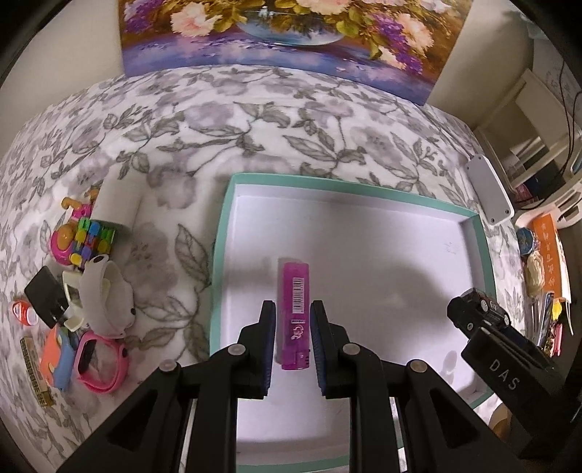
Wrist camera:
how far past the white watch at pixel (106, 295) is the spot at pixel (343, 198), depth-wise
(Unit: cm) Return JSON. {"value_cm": 6.5}
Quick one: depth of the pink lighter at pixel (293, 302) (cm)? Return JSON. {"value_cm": 15.6}
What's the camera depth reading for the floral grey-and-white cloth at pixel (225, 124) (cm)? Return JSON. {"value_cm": 21.5}
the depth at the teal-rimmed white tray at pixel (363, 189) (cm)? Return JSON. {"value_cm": 18.4}
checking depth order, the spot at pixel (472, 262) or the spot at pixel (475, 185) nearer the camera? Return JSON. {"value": "spot at pixel (472, 262)"}
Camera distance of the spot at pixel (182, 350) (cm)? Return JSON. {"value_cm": 14.4}
